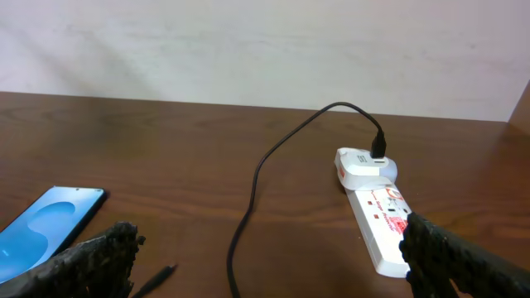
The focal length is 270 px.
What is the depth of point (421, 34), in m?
0.535
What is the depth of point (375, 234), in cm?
27.9
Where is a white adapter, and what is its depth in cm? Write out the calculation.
Position in the image: (367, 174)
Endpoints: (356, 219), (404, 200)
Size in pixels = sqrt((404 - 356)^2 + (219 - 200)^2) = 52 px
Physical size ≈ 6.1 cm
Distance from the camera = focal length * physical size / size in pixels = 270 * 6.1 / 52 = 31.7 cm
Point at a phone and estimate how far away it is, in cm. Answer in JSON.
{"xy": [45, 228], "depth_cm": 27.9}
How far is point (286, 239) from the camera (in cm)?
29.5
